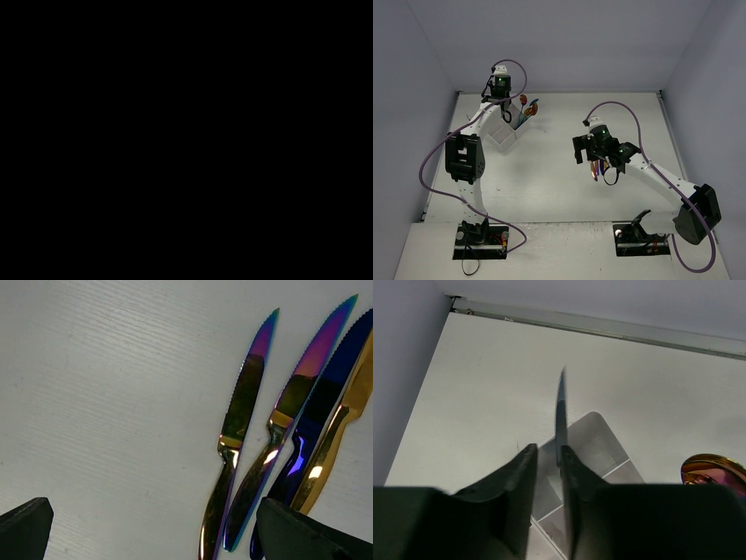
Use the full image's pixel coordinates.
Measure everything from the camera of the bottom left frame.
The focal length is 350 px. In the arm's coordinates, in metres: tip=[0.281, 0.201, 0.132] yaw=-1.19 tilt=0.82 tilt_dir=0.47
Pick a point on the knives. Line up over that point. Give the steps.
Knives: at (287, 424)
Where the gripper would land: (171, 476)
Offset right in the picture ≈ 0.090 m
Offset up in the picture ≈ 0.042 m
Picture right, in the arm's axes = (cos(yaw), sin(yaw)) = (cos(-1.19), sin(-1.19)) = (0.372, -0.928)
Picture up, in the arm's axes = (-sin(yaw), cos(yaw)) = (0.928, 0.372)
Move = offset right × picture right + offset up × picture up = 0.090 × (0.372, -0.928) + 0.042 × (0.928, 0.372) = (0.072, -0.068) m
New position = tip + move = (0.281, 0.201) + (0.072, -0.068) = (0.353, 0.133) m
Length of the move = √(0.072² + (-0.068)²) = 0.099 m
Lined up already (within 0.02 m)? 0.099 ≥ 0.02, so no
